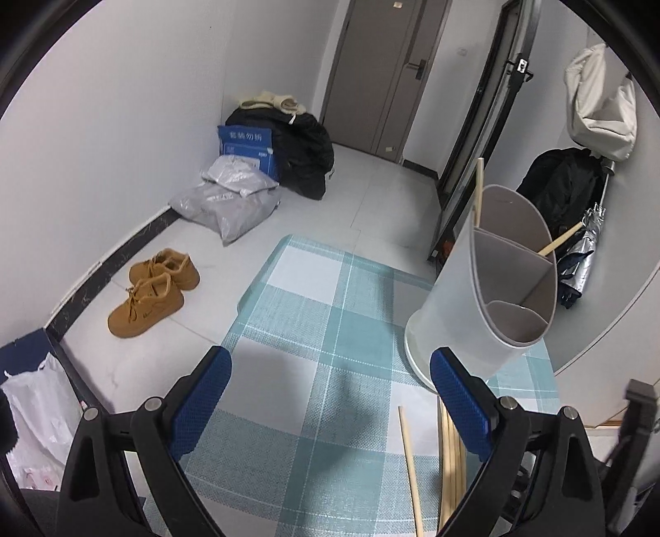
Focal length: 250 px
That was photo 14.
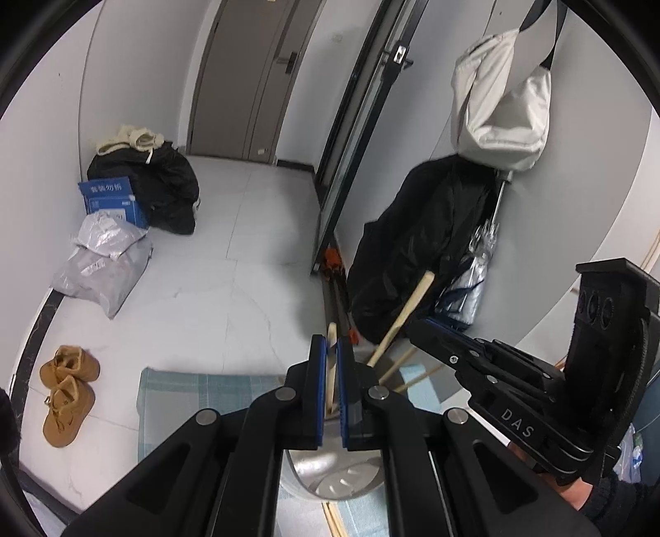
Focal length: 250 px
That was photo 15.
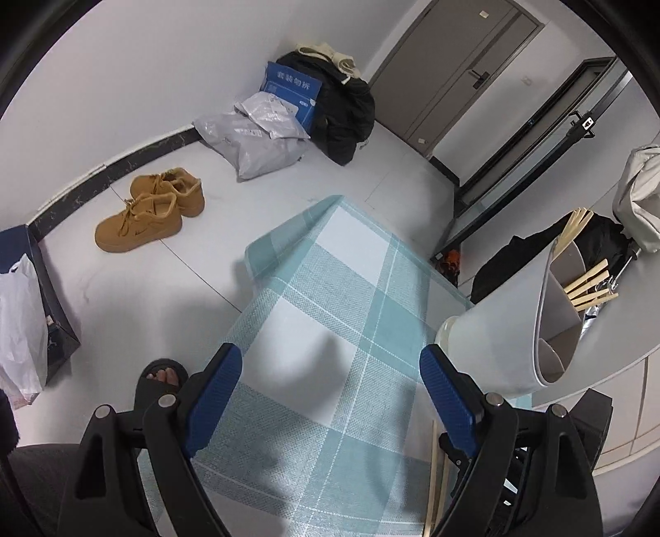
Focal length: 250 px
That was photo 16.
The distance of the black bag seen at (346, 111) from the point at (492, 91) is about 157.2 centimeters.
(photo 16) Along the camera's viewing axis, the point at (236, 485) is 10.5 centimeters out.
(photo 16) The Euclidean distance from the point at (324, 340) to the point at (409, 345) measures 9.1 centimeters.
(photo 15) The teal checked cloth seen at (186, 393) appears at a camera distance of 26.1 centimeters.
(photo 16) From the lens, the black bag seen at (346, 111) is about 94.9 centimeters away.
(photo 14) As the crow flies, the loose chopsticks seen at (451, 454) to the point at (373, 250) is 95.7 centimeters.
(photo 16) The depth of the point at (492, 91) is 133.6 centimeters.
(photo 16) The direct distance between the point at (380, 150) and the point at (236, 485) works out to 184.7 centimeters.
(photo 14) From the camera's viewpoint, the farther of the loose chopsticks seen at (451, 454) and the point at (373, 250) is the point at (373, 250).
